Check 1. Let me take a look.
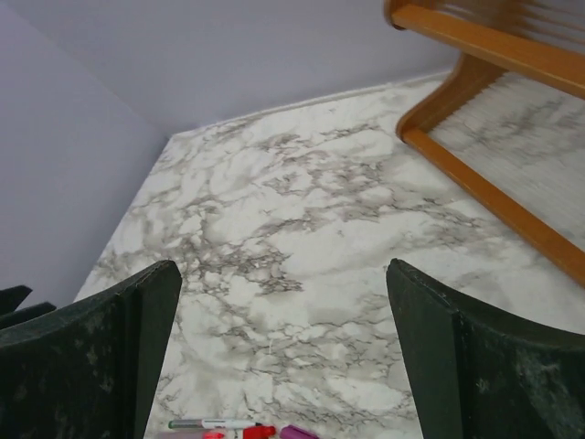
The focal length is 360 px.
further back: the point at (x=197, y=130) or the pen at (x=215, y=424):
The point at (x=197, y=130)
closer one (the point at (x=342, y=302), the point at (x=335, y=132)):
The point at (x=342, y=302)
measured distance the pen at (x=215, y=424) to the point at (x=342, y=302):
195mm
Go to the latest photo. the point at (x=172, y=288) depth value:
140mm
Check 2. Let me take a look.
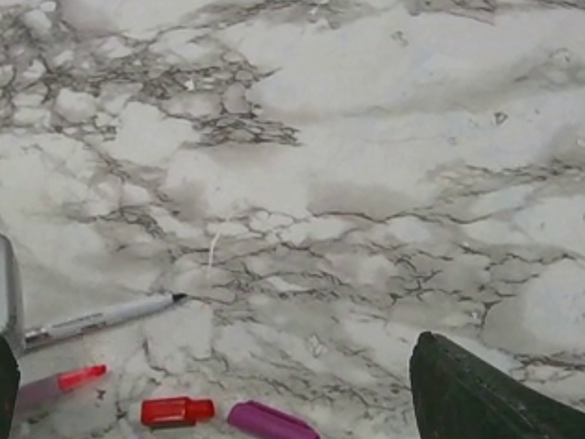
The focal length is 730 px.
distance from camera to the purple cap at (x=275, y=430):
317mm
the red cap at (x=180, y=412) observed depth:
331mm
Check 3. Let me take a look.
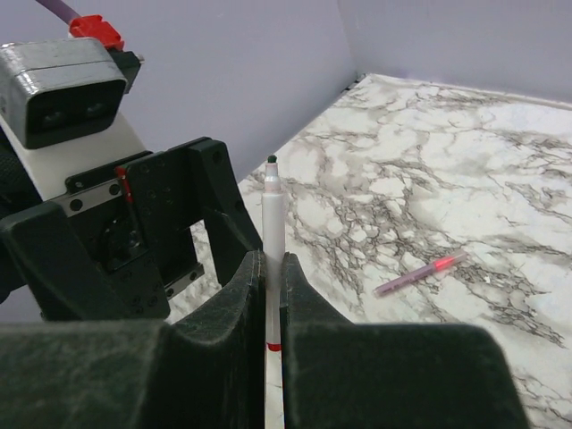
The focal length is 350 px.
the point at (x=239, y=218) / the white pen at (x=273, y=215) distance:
76mm
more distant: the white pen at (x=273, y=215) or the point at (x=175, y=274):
The point at (x=175, y=274)
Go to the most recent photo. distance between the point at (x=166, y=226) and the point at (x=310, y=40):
651mm
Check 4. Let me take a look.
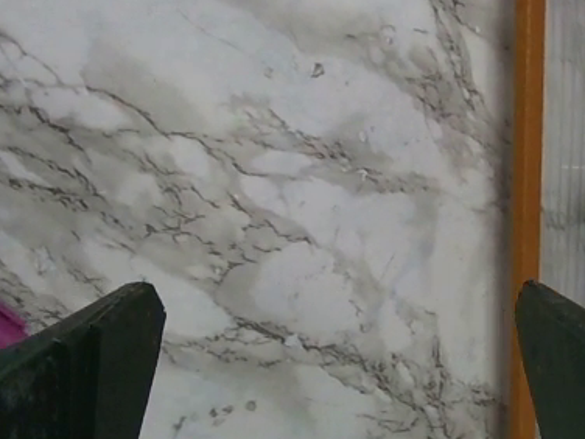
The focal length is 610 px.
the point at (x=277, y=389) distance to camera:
311mm
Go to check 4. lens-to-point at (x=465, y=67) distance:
330mm
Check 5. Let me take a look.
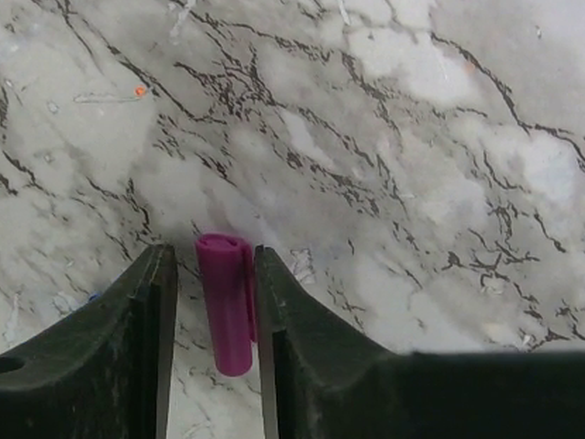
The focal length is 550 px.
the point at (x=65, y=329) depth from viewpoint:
87mm
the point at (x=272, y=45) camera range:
134mm
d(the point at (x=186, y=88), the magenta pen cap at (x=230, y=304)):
60mm
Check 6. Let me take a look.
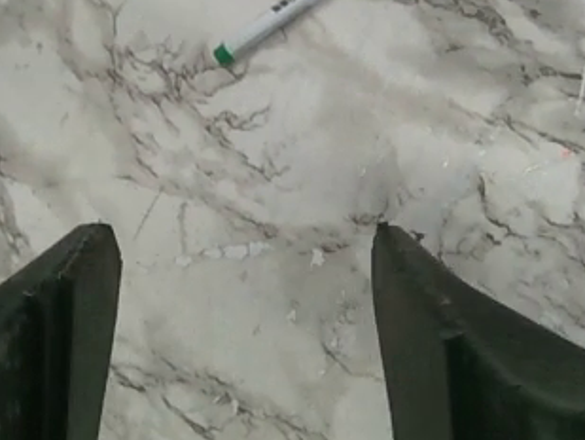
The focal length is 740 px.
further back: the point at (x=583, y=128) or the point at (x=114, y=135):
The point at (x=114, y=135)
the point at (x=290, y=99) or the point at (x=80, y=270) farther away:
The point at (x=290, y=99)
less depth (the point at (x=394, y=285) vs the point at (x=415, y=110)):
The point at (x=394, y=285)
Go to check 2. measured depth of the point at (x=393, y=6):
428mm
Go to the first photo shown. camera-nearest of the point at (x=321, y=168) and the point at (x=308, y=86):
The point at (x=321, y=168)
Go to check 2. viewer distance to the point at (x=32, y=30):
525mm
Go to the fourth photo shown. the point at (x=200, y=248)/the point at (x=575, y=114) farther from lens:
The point at (x=575, y=114)
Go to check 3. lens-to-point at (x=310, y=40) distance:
725mm
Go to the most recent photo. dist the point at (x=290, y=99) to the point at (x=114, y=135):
104mm
